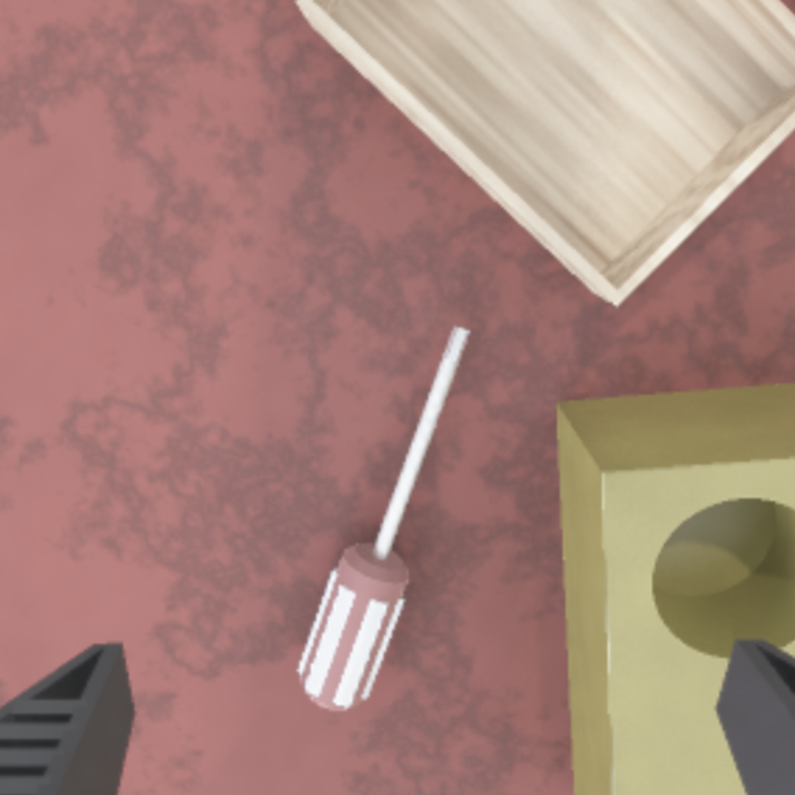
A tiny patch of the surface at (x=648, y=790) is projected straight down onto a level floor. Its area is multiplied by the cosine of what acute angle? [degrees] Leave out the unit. 0
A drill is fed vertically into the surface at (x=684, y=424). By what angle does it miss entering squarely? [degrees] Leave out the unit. 90
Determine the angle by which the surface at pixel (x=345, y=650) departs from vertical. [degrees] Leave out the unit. 83
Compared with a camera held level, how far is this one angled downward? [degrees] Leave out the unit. 76
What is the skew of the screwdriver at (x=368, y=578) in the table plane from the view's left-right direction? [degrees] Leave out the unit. 71
